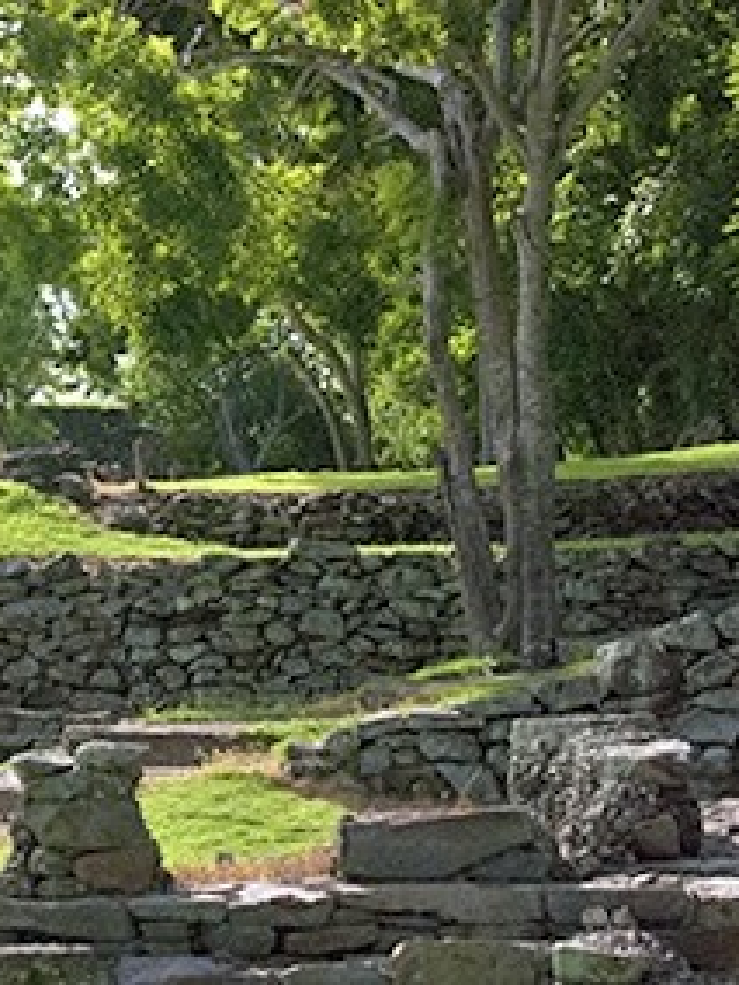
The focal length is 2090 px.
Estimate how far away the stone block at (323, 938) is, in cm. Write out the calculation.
Opposite edges: (280, 941), (378, 937)
Physical size ~ 35.0 cm
Size in the image = sqrt((378 - 280)**2 + (941 - 937)**2) = 98 px
Distance from the camera = focal length * physical size / size in the image = 2090 * 35.0 / 98 = 746.4 cm
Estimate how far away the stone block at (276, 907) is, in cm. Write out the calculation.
Opposite edges: (232, 903), (333, 909)
Physical size ~ 36.5 cm
Size in the image = sqrt((333 - 232)**2 + (909 - 903)**2) = 101 px
Distance from the camera = focal length * physical size / size in the image = 2090 * 36.5 / 101 = 755.3 cm
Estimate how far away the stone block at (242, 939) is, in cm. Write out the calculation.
Opposite edges: (207, 940), (277, 943)
Physical size ~ 25.1 cm
Size in the image = sqrt((277 - 207)**2 + (943 - 940)**2) = 70 px
Distance from the camera = focal length * physical size / size in the image = 2090 * 25.1 / 70 = 749.4 cm
